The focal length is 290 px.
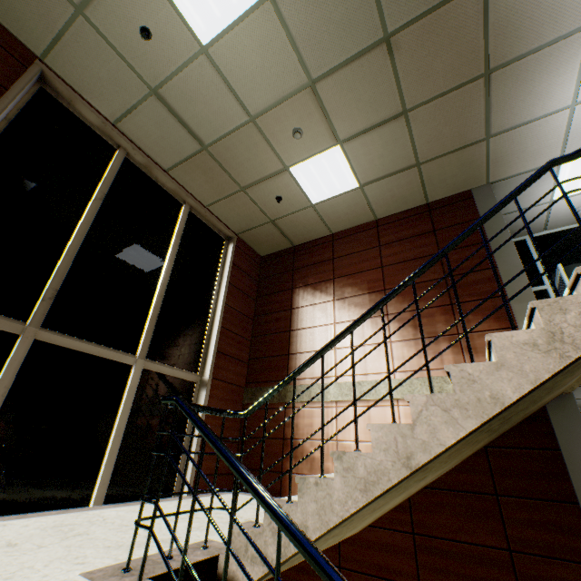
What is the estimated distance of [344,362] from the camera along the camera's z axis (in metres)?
5.12

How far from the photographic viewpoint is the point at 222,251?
21.4 ft

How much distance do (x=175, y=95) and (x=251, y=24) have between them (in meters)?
1.45

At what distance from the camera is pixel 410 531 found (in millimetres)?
3680

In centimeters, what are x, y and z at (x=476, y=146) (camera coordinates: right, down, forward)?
(294, -228, 459)

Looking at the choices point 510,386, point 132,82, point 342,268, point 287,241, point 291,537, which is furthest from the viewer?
point 287,241

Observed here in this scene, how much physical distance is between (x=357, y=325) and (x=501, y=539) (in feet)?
10.5

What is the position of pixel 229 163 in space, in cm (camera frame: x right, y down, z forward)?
(-108, -223, 512)

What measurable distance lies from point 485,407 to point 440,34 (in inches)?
162

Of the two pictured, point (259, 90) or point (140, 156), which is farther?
point (140, 156)

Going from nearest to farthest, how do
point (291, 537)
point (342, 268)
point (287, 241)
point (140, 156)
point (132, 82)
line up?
point (291, 537)
point (132, 82)
point (140, 156)
point (342, 268)
point (287, 241)

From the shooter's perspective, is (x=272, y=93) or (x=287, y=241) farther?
(x=287, y=241)

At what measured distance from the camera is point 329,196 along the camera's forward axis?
5.65 metres

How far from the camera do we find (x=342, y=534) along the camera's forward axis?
281cm

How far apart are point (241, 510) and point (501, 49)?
6.43m

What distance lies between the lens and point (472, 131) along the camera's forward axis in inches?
173

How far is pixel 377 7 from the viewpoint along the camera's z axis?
127 inches

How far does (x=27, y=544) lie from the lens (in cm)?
207

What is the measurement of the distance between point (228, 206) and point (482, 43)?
4566 mm

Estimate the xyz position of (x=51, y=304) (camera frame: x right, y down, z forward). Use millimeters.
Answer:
(-2877, 169, 3494)

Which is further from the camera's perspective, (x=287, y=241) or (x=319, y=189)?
(x=287, y=241)

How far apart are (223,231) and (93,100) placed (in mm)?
3056

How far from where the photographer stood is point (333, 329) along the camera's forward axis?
5.53 metres
